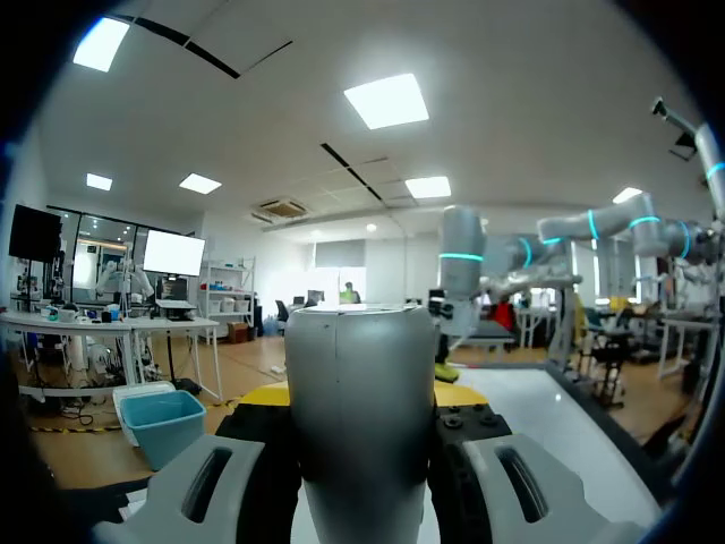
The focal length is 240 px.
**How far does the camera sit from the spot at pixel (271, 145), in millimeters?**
2245 millimeters.

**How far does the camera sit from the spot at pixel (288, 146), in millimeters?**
2317 millimeters.

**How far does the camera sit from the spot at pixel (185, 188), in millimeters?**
2868 millimeters.

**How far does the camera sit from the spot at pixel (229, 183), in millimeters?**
2996 millimeters.

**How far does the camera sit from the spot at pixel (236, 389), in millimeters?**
1989 millimeters.

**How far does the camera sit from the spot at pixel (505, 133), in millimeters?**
1831 millimeters.

